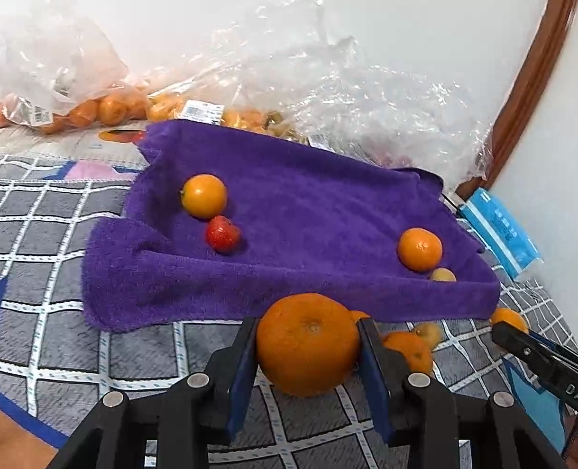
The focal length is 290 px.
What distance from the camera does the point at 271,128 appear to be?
0.36 m

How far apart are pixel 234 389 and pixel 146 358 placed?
0.08 meters

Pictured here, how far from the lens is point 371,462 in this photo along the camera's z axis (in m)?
0.11

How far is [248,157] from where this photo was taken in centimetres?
30.1

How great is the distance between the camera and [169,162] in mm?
221

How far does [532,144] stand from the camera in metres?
0.49

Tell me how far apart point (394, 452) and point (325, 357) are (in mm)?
93

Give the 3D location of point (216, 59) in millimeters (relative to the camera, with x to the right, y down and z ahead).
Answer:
(-96, -226, 321)

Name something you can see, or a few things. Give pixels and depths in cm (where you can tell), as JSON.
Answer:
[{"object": "purple towel", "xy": [313, 206], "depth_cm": 28.7}, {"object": "pale yellow fruit", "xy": [443, 275]}, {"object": "strawberry", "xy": [223, 233], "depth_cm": 18.3}]

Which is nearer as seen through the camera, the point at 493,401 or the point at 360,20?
the point at 493,401

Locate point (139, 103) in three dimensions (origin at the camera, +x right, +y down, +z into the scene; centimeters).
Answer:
(-20.1, -17.7, 32.4)

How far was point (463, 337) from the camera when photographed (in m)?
0.21

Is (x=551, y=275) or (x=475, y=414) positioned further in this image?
(x=551, y=275)

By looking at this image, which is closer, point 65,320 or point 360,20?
point 65,320

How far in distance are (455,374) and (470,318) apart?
79 mm

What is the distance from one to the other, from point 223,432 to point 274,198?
0.753ft

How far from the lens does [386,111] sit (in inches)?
14.11

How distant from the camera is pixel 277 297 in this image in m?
0.16
